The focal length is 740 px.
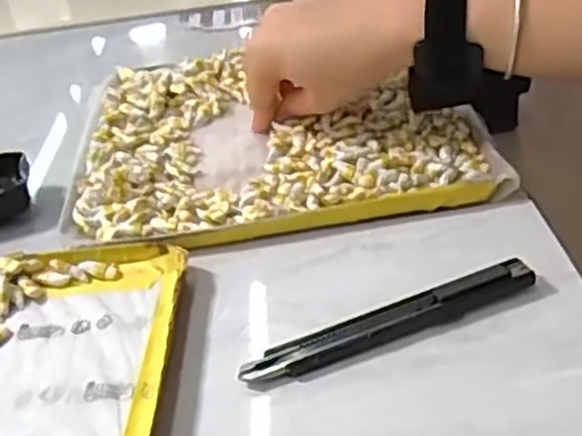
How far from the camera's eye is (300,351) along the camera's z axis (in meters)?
0.306

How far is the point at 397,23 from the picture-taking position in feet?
1.249

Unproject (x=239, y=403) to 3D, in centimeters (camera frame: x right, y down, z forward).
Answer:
(-2.0, 7.3, 29.1)

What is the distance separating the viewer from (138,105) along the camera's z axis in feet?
1.662

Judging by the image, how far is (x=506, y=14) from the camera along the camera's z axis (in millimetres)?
363

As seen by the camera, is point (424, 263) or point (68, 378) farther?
point (424, 263)

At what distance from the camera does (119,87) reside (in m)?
0.532

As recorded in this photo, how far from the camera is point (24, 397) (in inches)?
12.02

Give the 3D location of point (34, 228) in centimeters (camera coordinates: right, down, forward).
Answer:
(-14.7, 0.6, 42.6)

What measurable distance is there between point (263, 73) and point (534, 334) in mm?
211

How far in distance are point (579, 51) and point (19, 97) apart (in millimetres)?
441

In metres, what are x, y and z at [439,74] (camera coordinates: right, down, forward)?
(0.078, -0.076, 0.388)

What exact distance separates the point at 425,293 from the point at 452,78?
132 mm

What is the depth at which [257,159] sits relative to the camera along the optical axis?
453mm

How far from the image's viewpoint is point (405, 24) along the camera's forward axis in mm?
378

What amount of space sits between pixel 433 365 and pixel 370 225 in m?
0.103

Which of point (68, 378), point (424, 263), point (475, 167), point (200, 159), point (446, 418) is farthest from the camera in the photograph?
point (200, 159)

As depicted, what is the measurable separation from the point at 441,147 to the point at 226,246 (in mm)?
139

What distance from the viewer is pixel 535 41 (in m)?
0.363

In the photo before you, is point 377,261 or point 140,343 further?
point 377,261

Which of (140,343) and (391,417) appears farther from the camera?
(140,343)

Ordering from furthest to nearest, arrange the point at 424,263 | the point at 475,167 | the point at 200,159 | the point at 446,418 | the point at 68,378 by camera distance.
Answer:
1. the point at 200,159
2. the point at 475,167
3. the point at 424,263
4. the point at 68,378
5. the point at 446,418

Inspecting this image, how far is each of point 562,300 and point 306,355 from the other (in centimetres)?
11.4
